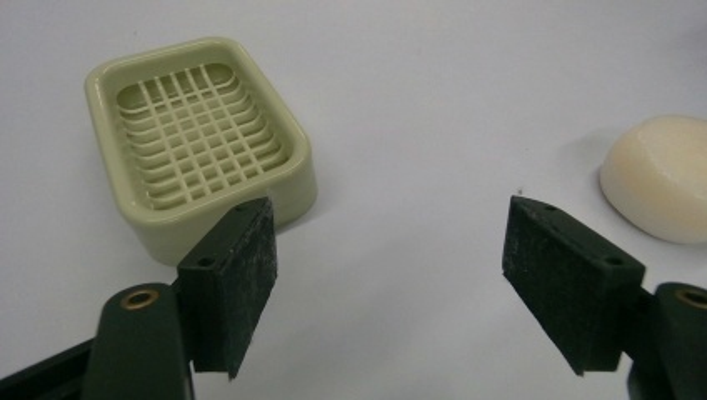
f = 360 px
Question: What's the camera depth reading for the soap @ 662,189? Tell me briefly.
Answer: Roughly 168 millimeters.

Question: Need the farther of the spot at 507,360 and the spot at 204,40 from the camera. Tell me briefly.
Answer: The spot at 204,40 lies farther out.

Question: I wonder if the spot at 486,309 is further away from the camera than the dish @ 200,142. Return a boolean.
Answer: False

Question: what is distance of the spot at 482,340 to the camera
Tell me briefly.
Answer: The camera is 151 millimeters from the spot at 482,340.

